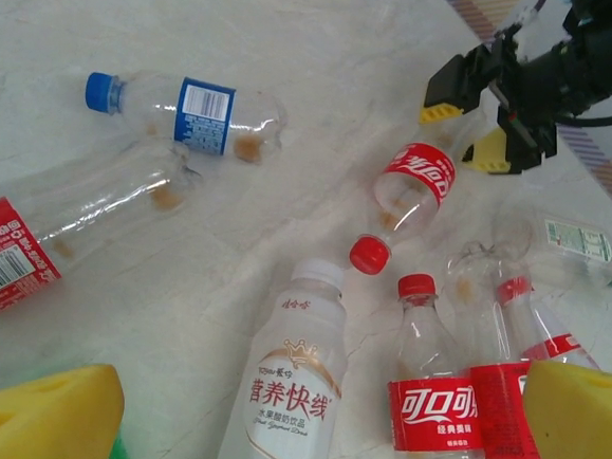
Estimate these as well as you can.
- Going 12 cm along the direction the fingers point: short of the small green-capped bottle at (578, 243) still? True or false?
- true
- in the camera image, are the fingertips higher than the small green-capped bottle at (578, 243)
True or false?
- false
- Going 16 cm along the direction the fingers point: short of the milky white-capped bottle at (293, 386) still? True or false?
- false
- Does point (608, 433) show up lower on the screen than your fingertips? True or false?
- true
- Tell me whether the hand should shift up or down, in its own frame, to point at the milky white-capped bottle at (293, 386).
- down
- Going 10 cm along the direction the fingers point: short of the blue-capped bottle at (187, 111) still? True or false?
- true
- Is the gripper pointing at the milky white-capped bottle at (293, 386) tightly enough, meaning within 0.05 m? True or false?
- false
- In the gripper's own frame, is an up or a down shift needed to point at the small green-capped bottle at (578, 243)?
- down
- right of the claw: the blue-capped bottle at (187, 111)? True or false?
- false
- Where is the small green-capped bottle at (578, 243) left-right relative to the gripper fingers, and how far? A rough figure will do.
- right: 25 cm
